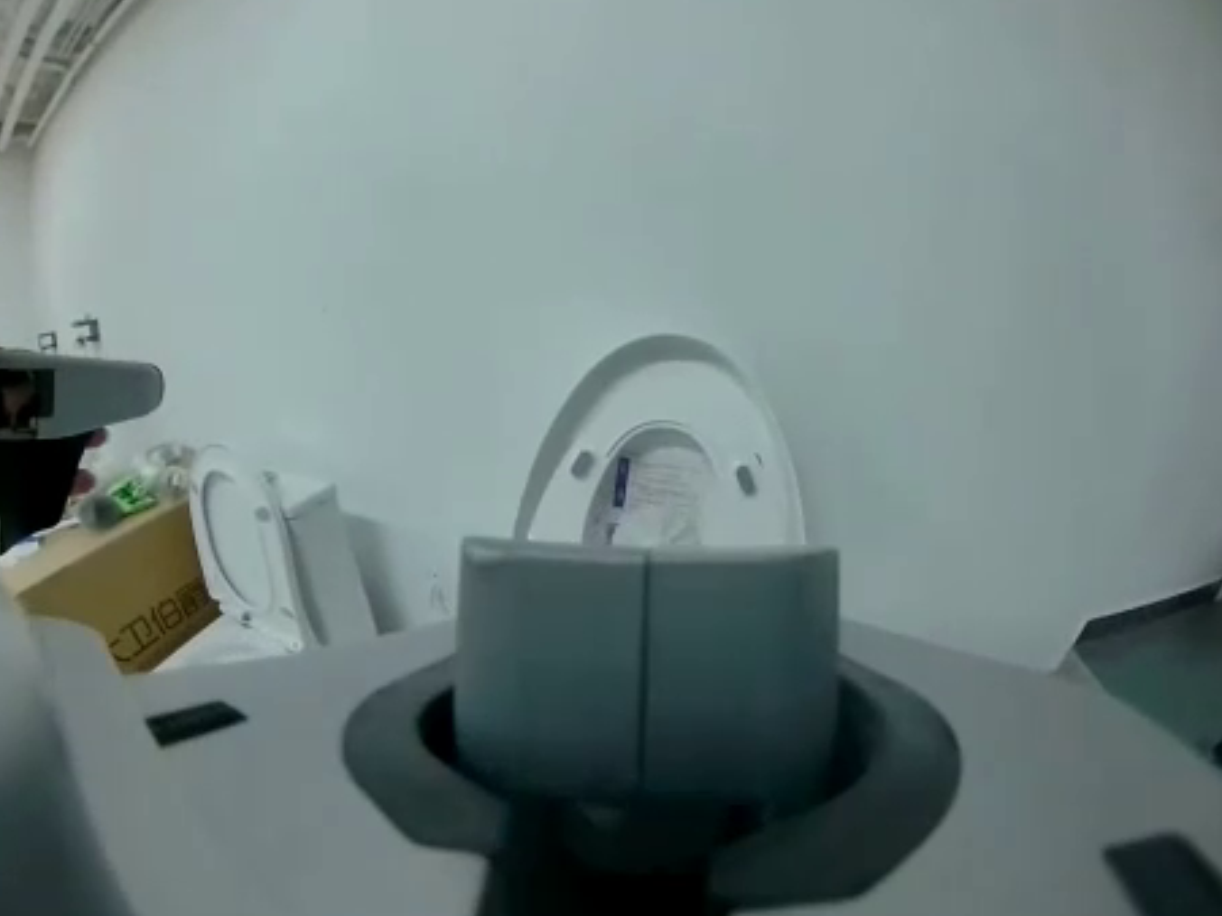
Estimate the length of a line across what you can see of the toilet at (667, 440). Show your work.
Actual size ≈ 33.3 cm
Edge pixels: (545, 440), (781, 440)
Apparent size = 781 - 545 = 236 px
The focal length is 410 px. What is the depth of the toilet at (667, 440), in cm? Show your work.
Depth = focal length * actual size / apparent size = 410 * 33.3 / 236 = 57.9 cm
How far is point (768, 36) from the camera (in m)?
0.513
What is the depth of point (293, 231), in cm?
65.7
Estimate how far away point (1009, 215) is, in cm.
53.7
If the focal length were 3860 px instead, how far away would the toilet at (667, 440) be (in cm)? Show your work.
Depth = focal length * actual size / apparent size = 3860 * 33.3 / 236 = 544.7 cm
